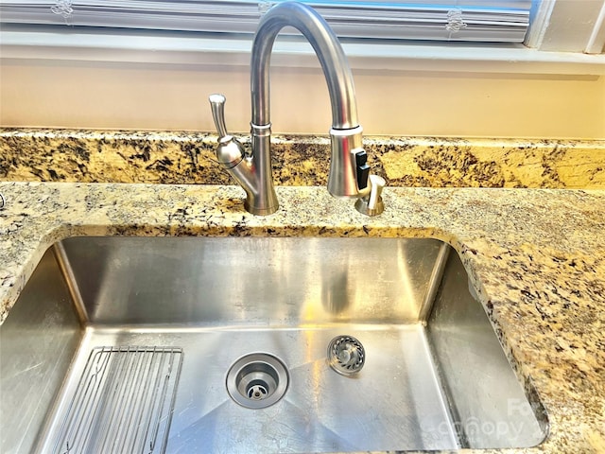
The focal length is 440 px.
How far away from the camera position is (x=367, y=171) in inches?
21.1

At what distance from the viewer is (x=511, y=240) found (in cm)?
73

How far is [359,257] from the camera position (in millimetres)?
802

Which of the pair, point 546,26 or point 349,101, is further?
point 546,26

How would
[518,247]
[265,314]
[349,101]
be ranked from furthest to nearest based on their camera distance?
1. [265,314]
2. [518,247]
3. [349,101]

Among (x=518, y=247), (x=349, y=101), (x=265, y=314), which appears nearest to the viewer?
(x=349, y=101)

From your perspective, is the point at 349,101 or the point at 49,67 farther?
the point at 49,67

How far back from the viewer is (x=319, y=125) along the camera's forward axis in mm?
826

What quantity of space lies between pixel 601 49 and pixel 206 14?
2.29 feet

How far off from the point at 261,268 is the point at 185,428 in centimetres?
28

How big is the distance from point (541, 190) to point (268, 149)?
1.81ft

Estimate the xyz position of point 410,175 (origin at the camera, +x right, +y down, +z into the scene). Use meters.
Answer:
(0.21, -0.10, 0.85)

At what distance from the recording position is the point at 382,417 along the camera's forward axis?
2.33 feet

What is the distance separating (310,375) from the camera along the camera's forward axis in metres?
0.77

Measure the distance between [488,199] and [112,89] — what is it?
2.32 ft

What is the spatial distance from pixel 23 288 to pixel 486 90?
0.83m

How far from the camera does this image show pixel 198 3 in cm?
73

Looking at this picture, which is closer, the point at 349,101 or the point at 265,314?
the point at 349,101

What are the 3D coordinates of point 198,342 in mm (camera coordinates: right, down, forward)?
(-192, 213, 814)

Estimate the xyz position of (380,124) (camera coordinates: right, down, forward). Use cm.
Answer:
(15, -19, 84)

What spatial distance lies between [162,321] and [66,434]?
233mm

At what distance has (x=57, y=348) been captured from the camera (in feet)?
2.42

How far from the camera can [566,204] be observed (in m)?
0.83
